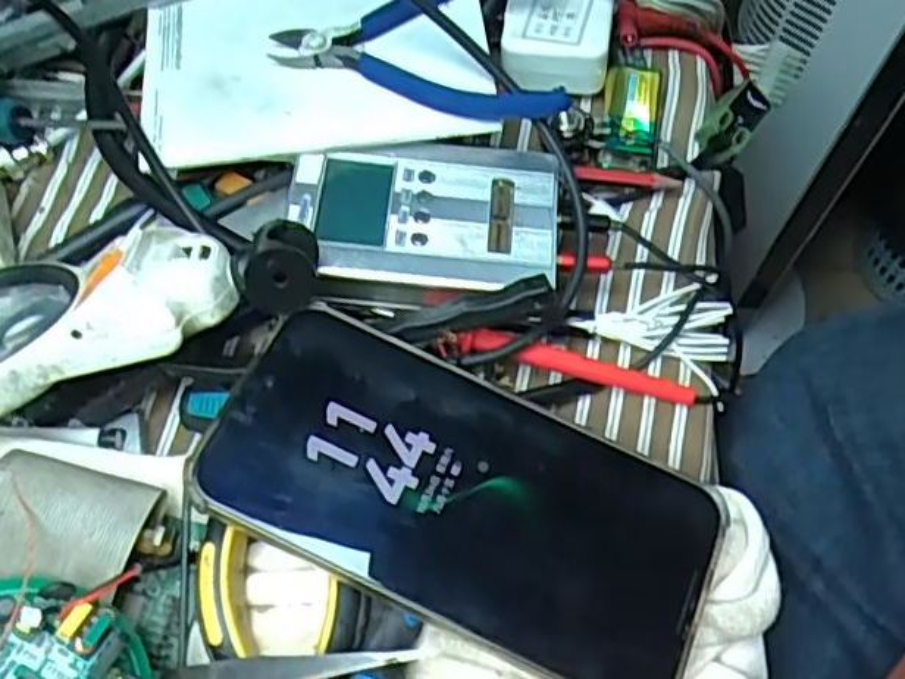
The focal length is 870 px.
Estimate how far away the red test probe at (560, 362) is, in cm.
33.2
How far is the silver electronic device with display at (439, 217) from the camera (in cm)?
33.5
